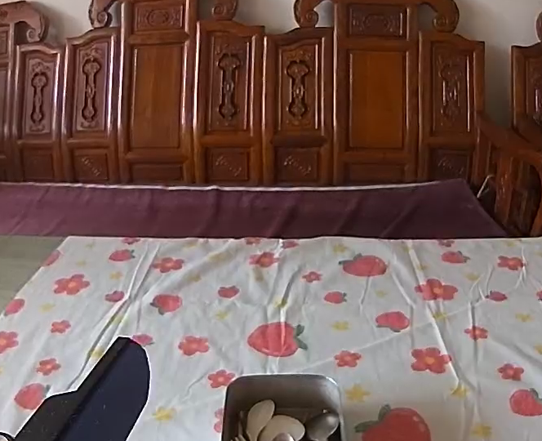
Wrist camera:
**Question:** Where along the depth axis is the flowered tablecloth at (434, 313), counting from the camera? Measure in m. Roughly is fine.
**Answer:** 0.7

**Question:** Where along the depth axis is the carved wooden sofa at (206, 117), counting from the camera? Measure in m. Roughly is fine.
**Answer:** 1.6

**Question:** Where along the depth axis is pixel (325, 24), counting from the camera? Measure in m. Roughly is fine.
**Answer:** 1.5

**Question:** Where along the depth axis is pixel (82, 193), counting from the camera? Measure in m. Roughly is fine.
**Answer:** 1.5

